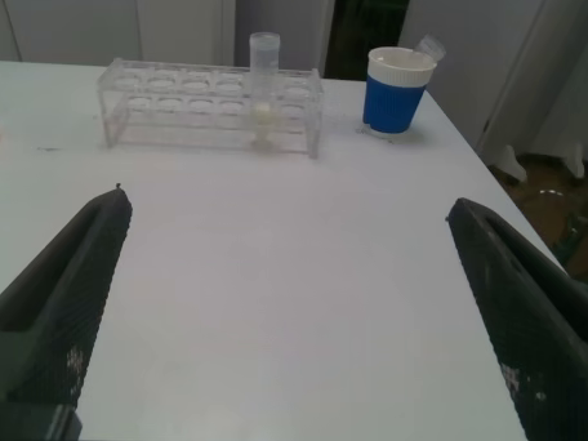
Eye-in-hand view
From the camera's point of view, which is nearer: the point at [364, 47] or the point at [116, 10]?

point at [116, 10]

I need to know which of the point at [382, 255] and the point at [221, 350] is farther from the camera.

point at [382, 255]

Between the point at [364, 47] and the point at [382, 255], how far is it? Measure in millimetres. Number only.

2617

